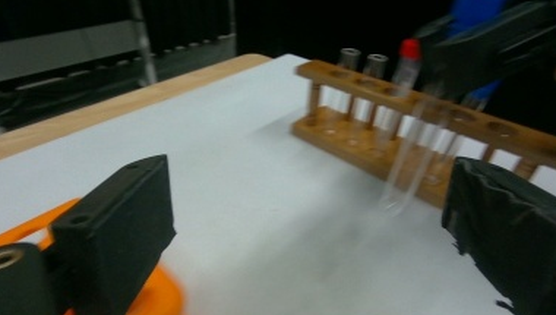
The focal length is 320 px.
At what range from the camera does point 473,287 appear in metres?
0.232

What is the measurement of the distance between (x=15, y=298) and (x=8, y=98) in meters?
2.182

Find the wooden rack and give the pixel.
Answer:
(411,101)

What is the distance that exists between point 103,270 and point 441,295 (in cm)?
23.6

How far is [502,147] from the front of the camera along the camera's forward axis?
238mm

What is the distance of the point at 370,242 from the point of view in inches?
10.35

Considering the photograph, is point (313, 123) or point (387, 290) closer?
point (387, 290)

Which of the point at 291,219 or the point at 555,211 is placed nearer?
the point at 555,211

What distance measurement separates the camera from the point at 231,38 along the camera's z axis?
2.600 meters

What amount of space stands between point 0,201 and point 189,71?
6.333 ft

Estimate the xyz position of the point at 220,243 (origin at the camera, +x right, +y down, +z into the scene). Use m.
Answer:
(-0.047, 0.070, 0.257)

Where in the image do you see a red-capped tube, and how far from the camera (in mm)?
[407, 56], 268 mm

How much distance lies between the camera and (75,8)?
1663 mm

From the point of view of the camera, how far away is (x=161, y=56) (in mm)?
2258

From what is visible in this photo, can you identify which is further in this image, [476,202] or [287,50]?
[287,50]

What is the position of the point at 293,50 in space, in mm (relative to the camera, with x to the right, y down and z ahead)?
(62, -433, 1292)

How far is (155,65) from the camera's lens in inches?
84.00

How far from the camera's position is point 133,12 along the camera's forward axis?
1.552m

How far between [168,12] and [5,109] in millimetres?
1120
